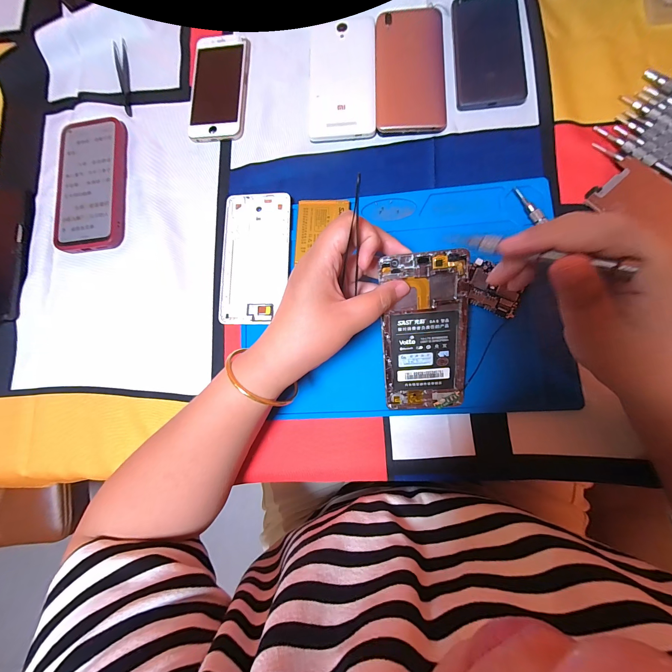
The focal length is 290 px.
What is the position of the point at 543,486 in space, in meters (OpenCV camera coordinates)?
(0.301, 0.219, 0.418)

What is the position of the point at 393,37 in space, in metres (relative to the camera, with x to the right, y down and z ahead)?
(0.065, -0.337, 0.326)

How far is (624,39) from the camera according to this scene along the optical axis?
0.987 feet

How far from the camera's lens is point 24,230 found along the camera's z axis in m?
0.344

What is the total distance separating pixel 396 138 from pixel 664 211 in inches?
10.39

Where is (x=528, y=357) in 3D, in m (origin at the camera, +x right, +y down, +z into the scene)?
(0.178, 0.020, 0.267)

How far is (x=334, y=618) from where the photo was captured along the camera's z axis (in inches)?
7.53

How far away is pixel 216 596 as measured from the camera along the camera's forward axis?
21.2cm

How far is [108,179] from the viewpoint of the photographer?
33.3 cm

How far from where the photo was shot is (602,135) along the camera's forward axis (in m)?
0.289

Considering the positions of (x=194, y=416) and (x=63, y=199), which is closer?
(x=194, y=416)

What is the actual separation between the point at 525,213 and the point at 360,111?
20.5 centimetres

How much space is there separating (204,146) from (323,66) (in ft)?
0.538

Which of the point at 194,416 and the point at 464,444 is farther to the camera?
the point at 464,444

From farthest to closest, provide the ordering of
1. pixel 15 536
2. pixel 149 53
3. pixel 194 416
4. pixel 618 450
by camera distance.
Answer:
pixel 15 536, pixel 149 53, pixel 618 450, pixel 194 416

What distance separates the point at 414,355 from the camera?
0.255 metres

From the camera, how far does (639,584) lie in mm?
184

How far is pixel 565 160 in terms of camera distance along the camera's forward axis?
0.955 feet

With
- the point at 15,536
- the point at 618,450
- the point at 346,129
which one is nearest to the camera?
the point at 618,450

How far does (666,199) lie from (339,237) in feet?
1.048

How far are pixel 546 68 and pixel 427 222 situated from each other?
204 mm

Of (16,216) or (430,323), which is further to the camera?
(16,216)

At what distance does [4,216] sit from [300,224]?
0.355 m
